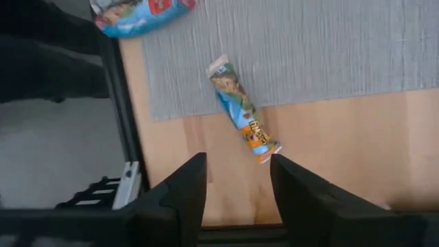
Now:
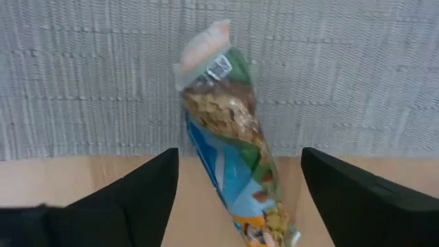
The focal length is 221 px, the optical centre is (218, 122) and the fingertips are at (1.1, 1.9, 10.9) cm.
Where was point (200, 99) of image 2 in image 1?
[215, 79]
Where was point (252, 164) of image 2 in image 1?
[240, 103]
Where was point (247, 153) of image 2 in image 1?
[237, 98]
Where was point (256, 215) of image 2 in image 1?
[246, 125]
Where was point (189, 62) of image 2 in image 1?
[211, 69]
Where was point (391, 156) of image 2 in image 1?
[317, 99]
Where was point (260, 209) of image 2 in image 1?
[247, 122]
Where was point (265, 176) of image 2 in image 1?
[247, 107]
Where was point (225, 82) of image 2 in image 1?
[223, 73]
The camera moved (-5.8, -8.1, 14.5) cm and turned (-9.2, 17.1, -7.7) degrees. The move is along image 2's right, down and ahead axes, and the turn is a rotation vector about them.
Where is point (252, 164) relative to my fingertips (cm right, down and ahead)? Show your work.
Match in image 1: (240, 103)
Lens distortion: small
Corrected for the turn = (240, 103) rotated by (9.2, -17.1, 7.7) degrees = (178, 64)
Shift in y = 64 − 164 = -100 px
Pixels from centre = 64 − 122 = -58 px
Depth = (focal length × move down − pixels from centre × move ahead) / shift = (221 × (-8.1) − (-58) × 14.5) / (-100) = (-1790.1 − (-841)) / (-100) = -949.1 / (-100) = 9.5 cm
Right of the camera = (x − centre x) × depth / focal length = (252 − 218) × 9.5 / 221 = 1.5 cm
Down from the camera = (y − centre y) × depth / focal length = (164 − 122) × 9.5 / 221 = 1.8 cm
Offset = (right, down, depth) − fingertips = (1.5, 1.8, 9.5) − (1.1, 1.9, 10.9) = (0.4, -0.1, -1.4) cm
Between the fingers? yes
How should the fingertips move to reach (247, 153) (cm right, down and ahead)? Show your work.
Match in image 1: (237, 98)
Lens distortion: small
Corrected for the turn = (237, 98) rotated by (9.2, -17.1, 7.7) degrees = (176, 59)
Shift in y = 59 − 153 = -94 px
Pixels from centre = 59 − 122 = -63 px
Depth = (focal length × move down − pixels from centre × move ahead) / shift = (221 × (-8.1) − (-63) × 14.5) / (-94) = (-1790.1 − (-913.5)) / (-94) = -876.6 / (-94) = 9.3 cm
Right of the camera = (x − centre x) × depth / focal length = (247 − 218) × 9.3 / 221 = 1.2 cm
Down from the camera = (y − centre y) × depth / focal length = (153 − 122) × 9.3 / 221 = 1.3 cm
Offset = (right, down, depth) − fingertips = (1.2, 1.3, 9.3) − (1.1, 1.9, 10.9) = (0.1, -0.6, -1.6) cm
Between the fingers? maybe
